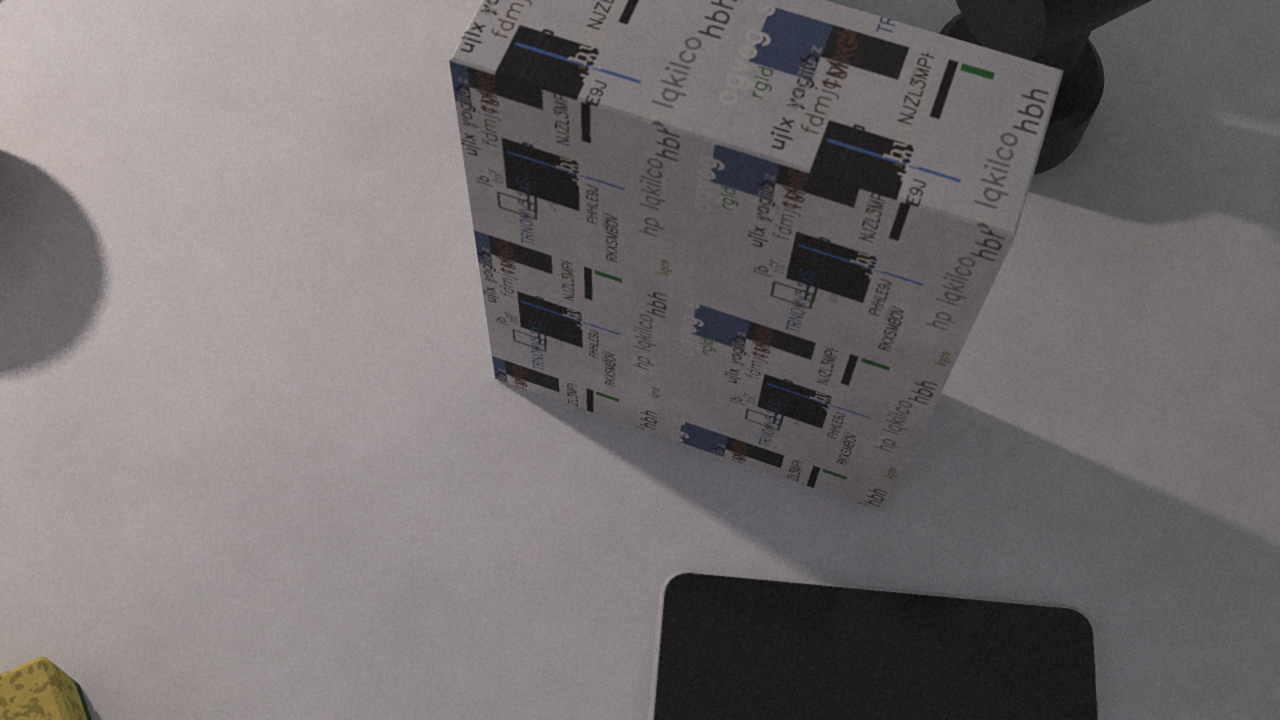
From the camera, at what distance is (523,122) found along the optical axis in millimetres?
414

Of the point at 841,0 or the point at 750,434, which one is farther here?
the point at 841,0

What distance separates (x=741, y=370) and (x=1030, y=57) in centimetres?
17.1

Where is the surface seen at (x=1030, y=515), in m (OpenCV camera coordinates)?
(0.148, 0.059, 0.556)

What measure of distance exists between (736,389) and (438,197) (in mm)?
177

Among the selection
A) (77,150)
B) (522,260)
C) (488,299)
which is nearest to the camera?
(522,260)

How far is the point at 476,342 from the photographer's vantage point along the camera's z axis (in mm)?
584

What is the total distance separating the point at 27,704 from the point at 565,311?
0.720ft

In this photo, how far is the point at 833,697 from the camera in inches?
20.24

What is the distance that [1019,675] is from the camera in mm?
519

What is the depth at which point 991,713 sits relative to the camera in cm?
51.3

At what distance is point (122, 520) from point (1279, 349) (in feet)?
1.505

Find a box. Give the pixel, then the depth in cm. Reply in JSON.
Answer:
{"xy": [742, 217], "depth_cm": 41.6}

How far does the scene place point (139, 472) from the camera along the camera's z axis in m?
0.555

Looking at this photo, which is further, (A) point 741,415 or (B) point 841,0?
(B) point 841,0

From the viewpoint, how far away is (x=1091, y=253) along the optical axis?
2.002 ft

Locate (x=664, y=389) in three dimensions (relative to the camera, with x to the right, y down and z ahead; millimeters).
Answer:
(9, 11, 530)

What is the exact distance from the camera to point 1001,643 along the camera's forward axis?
0.525m
